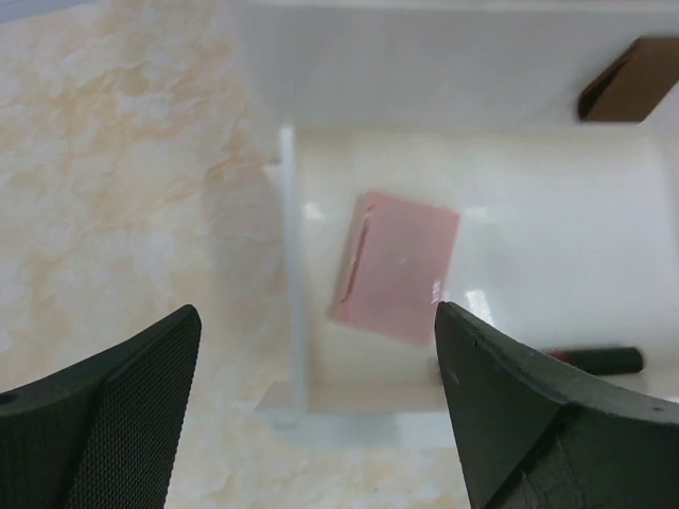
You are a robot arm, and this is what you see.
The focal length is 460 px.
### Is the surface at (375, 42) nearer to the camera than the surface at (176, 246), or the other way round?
surface at (375, 42)

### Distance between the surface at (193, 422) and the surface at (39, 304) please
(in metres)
0.142

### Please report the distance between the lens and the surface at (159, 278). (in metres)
0.329

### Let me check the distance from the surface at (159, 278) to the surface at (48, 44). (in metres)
0.217

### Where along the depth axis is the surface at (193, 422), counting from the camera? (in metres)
0.314

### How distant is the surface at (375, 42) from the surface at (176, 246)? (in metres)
0.243

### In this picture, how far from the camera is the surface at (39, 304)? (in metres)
0.322

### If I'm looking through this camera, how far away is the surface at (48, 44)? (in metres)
0.357

